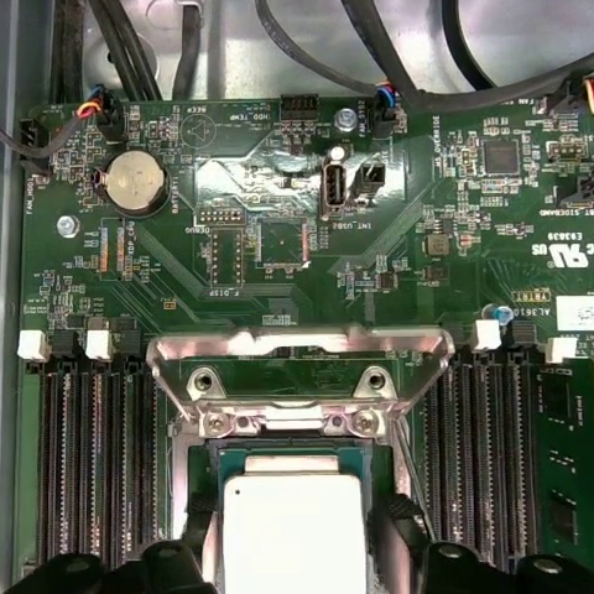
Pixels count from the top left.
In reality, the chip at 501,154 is 1 cm wide.
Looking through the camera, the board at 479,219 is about 16 cm away.
